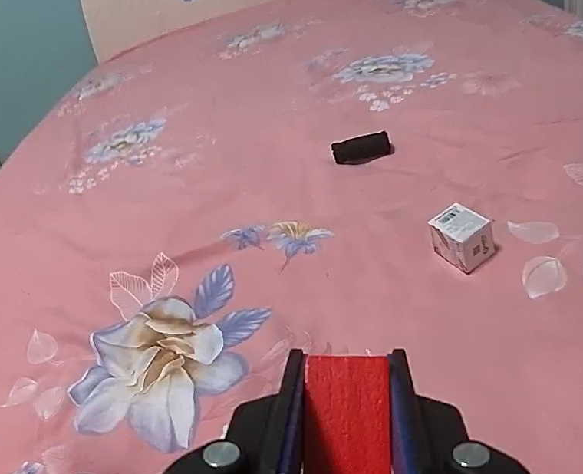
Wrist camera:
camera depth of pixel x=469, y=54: 0.948 metres.
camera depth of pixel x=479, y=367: 0.360 metres.
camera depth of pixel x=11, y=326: 0.581 metres.
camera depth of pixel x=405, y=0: 1.502 metres.
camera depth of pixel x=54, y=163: 1.052 metres.
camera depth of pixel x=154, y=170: 0.841 metres.
